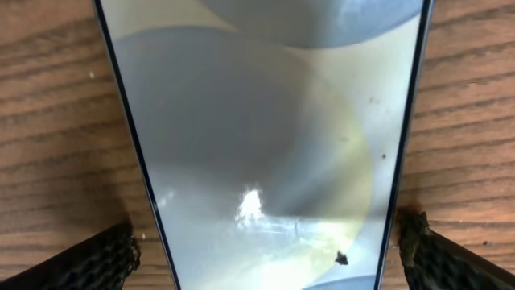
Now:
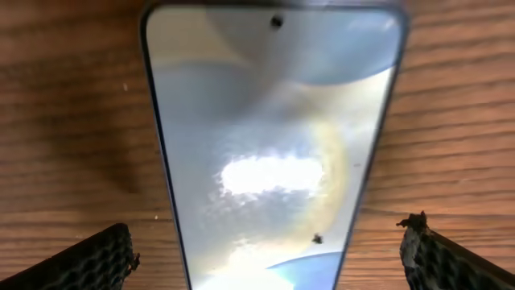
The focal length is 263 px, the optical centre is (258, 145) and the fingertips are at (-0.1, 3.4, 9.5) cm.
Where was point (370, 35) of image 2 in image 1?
out of view
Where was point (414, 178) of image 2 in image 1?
[463, 174]
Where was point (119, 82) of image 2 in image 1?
[84, 69]
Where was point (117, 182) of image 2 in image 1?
[92, 194]
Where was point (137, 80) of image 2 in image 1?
[103, 63]
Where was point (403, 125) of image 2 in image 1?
[443, 103]
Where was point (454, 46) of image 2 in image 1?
out of view
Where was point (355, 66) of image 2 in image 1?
[370, 17]
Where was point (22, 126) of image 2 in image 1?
out of view
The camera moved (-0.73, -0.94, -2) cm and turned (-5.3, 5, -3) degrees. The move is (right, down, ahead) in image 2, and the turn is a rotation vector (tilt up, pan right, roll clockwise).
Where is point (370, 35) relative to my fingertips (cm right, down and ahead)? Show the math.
Same point in image 1: out of view, so can't triangulate
Estimated depth ≈ 8.0 cm
Right of the camera = (x - centre x) × depth / focal length = (370 - 258) × 8.0 / 263 = 3.4 cm
Down from the camera = (y - centre y) × depth / focal length = (35 - 145) × 8.0 / 263 = -3.3 cm
From the fingertips = (right, down, depth) - fingertips = (3.4, -3.3, 8.0) - (-0.1, 3.4, 9.5) = (3.5, -6.7, -1.5) cm
Between the fingers? no
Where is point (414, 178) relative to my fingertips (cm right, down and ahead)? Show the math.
Same point in image 1: (463, 174)
Lens distortion: small
Without the rotation = (463, 174) rotated by (5.3, -5, 3) degrees = (426, 158)
Parallax in y = 158 - 178 = -20 px
Pixels from centre = 158 - 145 = 13 px
Depth = (focal length × move down - pixels from centre × move ahead) / parallax = (263 × (-0.94) - 13 × (-2)) / (-20) = (-247.22 - (-26)) / (-20) = -221.22 / (-20) = 11.1 cm
Right of the camera = (x - centre x) × depth / focal length = (414 - 258) × 11.1 / 263 = 6.6 cm
Down from the camera = (y - centre y) × depth / focal length = (178 - 145) × 11.1 / 263 = 1.4 cm
From the fingertips = (right, down, depth) - fingertips = (6.6, 1.4, 11.1) - (-0.1, 3.4, 9.5) = (6.7, -2.0, 1.6) cm
Between the fingers? no
